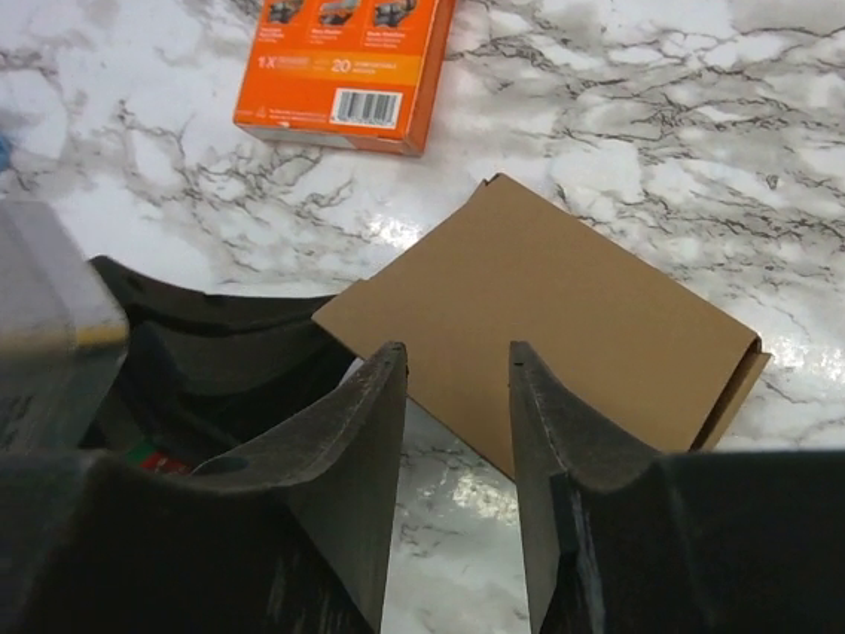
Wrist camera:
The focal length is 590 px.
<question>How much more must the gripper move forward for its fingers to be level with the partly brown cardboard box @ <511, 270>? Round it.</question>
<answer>0.07 meters more.</answer>
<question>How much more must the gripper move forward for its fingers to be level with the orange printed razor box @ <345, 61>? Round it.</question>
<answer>0.19 meters more.</answer>
